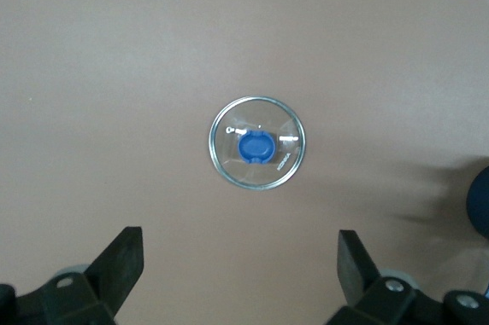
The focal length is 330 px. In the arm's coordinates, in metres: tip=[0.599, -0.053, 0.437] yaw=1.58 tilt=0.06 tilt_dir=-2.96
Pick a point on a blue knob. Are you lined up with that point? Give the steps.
Blue knob: pixel (256, 145)
Going straight down, the gripper lands at: (258, 153)
Gap right in the picture ≈ -0.004 m
Gap up in the picture ≈ 0.013 m
Picture right, in the arm's axes = (cos(yaw), sin(yaw)) = (cos(1.58), sin(1.58)) = (-0.009, 1.000)
Picture up, in the arm's axes = (-sin(yaw), cos(yaw)) = (-1.000, -0.009)
Move = gap right · picture right + gap up · picture up = -0.004 · (-0.009, 1.000) + 0.013 · (-1.000, -0.009) = (-0.013, -0.004) m
New position = tip + move = (0.599, -0.053) + (-0.013, -0.004) = (0.586, -0.057) m
Distance to move = √((-0.013)² + (-0.004)²) = 0.014 m
Lined up (within 0.02 m)? 0.014 < 0.02, so yes
